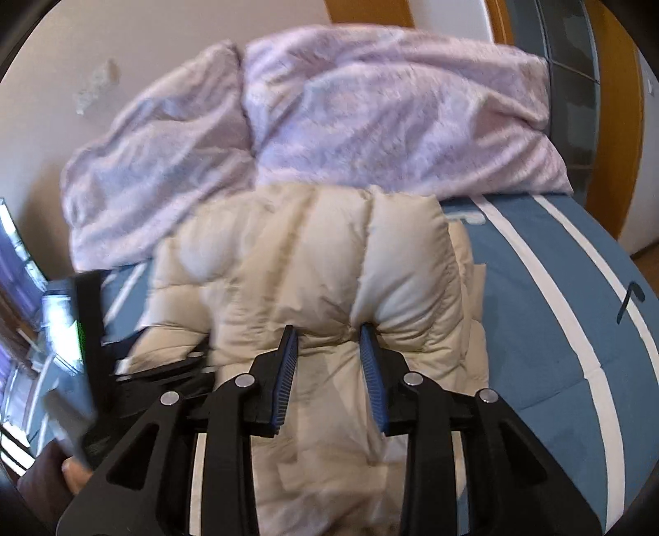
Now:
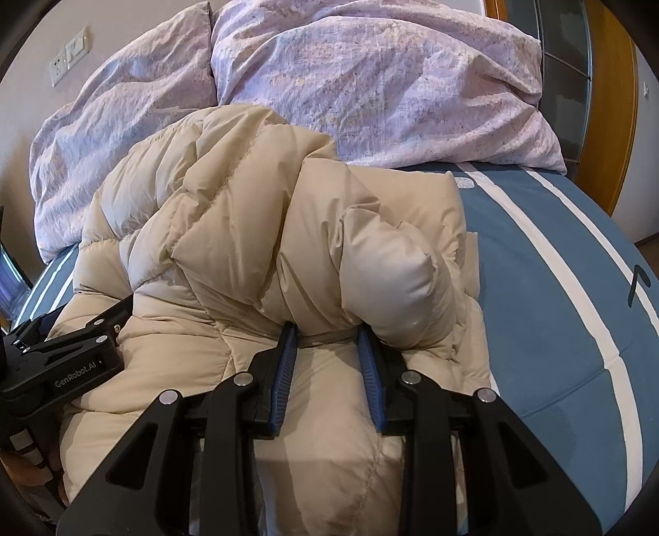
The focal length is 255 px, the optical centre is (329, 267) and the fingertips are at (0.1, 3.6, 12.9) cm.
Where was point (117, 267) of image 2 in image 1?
[200, 308]
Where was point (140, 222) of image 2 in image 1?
[222, 273]
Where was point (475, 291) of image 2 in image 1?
[479, 315]
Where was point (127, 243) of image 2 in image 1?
[209, 289]
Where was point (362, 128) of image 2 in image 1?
[388, 171]
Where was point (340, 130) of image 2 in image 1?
[369, 174]
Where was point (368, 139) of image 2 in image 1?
[393, 180]
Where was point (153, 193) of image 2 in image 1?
[235, 252]
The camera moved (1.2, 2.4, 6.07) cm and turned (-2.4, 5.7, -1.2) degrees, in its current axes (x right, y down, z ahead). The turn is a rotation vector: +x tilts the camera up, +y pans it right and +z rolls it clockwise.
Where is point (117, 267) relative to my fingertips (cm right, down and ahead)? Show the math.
Match in image 1: (200, 308)
Lens distortion: too large to triangulate
Depth ~ 13.1 cm
Right of the camera ~ -14.7 cm
Down from the camera ~ 0.0 cm
Offset = (right, down, depth) - fingertips = (-14.7, 0.0, 13.1) - (0.1, 3.6, 12.9) = (-14.8, -3.6, 0.2) cm
Would the fingertips close on that exact spot? no
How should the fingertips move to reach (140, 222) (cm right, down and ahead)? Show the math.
Match in image 1: (222, 273)
Lens distortion: too large to triangulate
Depth ~ 12.2 cm
Right of the camera ~ -11.5 cm
Down from the camera ~ -2.7 cm
Offset = (right, down, depth) - fingertips = (-11.5, -2.7, 12.2) - (0.1, 3.6, 12.9) = (-11.6, -6.3, -0.7) cm
Would the fingertips close on that exact spot? no
